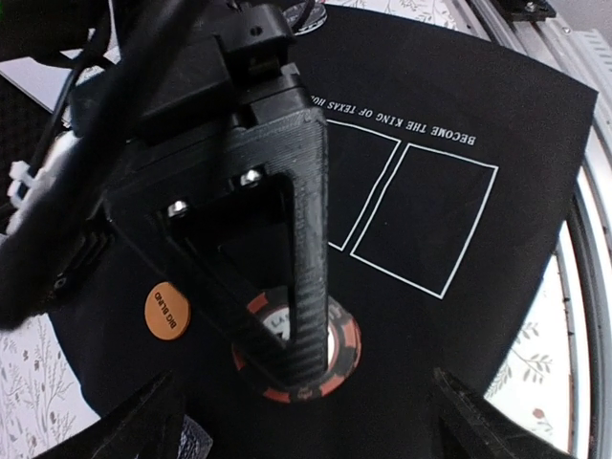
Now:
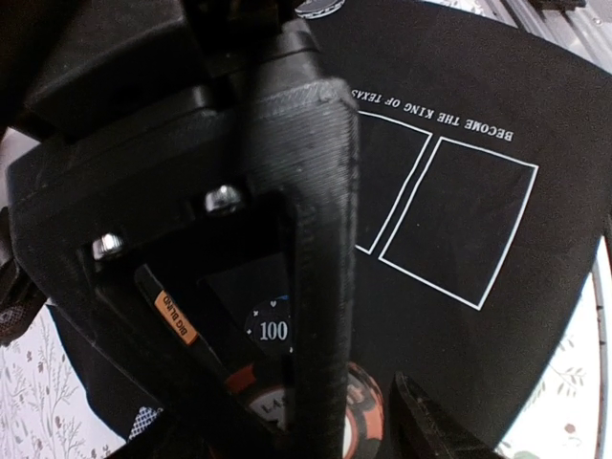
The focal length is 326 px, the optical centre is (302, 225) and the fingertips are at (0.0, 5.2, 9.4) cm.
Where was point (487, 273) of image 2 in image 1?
[448, 266]
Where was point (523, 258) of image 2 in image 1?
[483, 252]
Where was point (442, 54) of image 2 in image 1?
[412, 66]
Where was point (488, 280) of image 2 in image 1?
[449, 272]
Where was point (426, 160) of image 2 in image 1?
[394, 164]
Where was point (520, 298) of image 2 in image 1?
[480, 288]
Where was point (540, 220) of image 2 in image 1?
[500, 216]
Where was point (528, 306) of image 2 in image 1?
[487, 295]
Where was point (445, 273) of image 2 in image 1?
[410, 266]
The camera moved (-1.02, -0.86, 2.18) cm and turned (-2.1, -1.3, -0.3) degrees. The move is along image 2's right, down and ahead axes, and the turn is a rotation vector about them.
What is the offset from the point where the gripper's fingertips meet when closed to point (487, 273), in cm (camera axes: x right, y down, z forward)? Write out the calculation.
Match in image 1: (448, 266)
Lens distortion: too large to triangulate
Depth ≈ 16.3 cm
Right of the camera ≈ 10.4 cm
Down from the camera ≈ 2.8 cm
Offset = (right, down, depth) - fingertips = (10.4, 2.8, 16.3) - (0.0, 5.2, 9.4) = (10.4, -2.4, 6.9) cm
Between the fingers? no
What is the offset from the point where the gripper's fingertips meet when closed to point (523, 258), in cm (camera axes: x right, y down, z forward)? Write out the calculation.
Match in image 1: (483, 252)
Lens distortion: too large to triangulate
Depth ≈ 15.4 cm
Right of the camera ≈ 12.4 cm
Down from the camera ≈ 1.9 cm
Offset = (right, down, depth) - fingertips = (12.4, 1.9, 15.4) - (0.0, 5.2, 9.4) = (12.4, -3.3, 6.0) cm
Between the fingers? no
